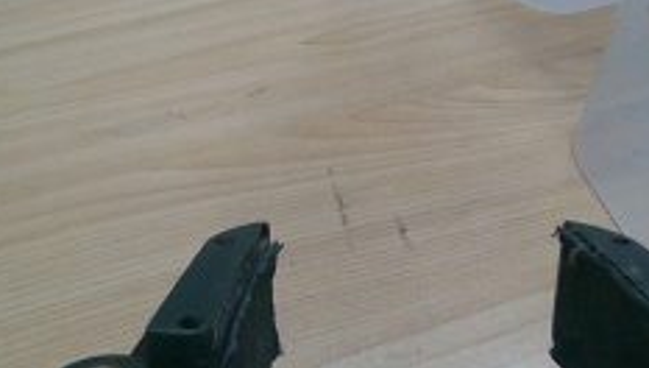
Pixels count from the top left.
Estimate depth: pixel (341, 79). It's 28.8 cm away.
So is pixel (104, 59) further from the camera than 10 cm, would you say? Yes
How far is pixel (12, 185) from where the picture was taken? Somewhere near 26.3 cm.
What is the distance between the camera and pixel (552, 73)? Around 28.2 cm.
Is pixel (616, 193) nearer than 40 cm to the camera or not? Yes
